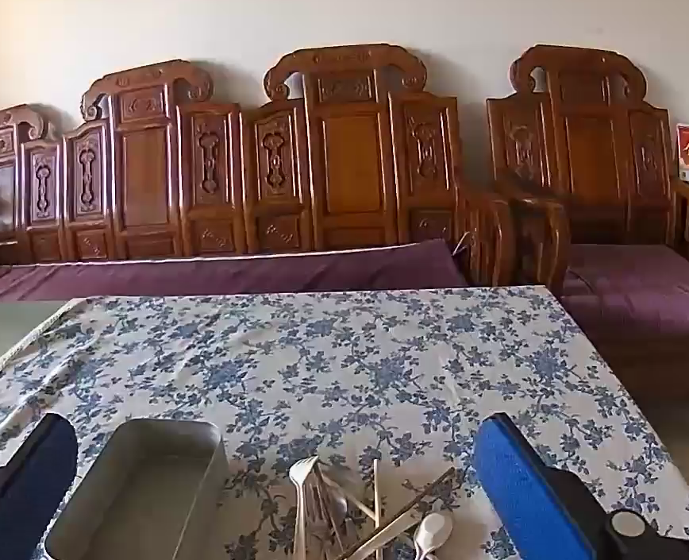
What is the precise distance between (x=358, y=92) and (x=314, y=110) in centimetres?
15.1

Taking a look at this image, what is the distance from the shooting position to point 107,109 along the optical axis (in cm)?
152.5

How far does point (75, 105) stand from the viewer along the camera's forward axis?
155.7 cm

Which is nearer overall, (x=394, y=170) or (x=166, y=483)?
(x=166, y=483)

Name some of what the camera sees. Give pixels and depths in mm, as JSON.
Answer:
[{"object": "empty grey metal tin", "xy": [141, 523], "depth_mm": 399}, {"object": "cream fork", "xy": [302, 504], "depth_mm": 402}]

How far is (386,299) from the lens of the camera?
0.88m

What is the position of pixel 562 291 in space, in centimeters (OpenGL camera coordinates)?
(48.2, -2.5, -100.3)

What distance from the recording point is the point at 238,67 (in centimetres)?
150.0

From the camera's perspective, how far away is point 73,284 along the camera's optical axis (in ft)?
4.44

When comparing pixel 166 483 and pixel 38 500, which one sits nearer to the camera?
pixel 38 500

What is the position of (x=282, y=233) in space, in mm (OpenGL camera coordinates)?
(-197, 149, -1546)

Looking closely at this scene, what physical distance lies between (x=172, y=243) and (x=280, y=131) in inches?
20.52

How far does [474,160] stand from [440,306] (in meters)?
0.88

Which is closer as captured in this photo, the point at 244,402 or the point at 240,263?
the point at 244,402

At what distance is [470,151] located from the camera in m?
1.55

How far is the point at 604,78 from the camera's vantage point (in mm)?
1383

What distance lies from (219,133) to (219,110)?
7.6 centimetres

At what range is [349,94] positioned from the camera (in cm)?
147.3
